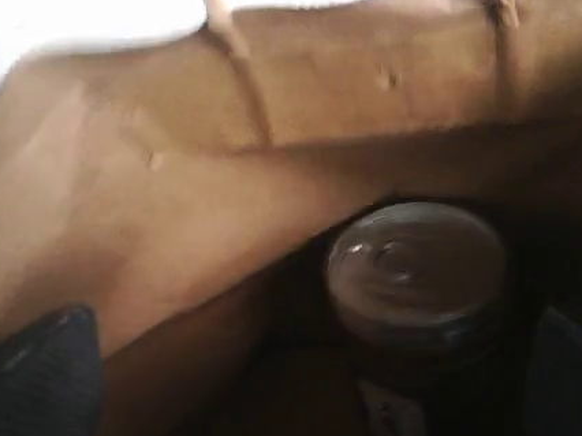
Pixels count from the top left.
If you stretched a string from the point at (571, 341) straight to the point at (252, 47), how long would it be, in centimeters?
10.4
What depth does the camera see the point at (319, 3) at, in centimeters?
46.6
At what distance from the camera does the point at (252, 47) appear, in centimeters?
16.8
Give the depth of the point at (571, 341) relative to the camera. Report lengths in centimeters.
10.3
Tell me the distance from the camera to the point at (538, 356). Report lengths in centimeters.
11.6
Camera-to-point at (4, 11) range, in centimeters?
53.1
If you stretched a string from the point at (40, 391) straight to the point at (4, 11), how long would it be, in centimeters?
50.7
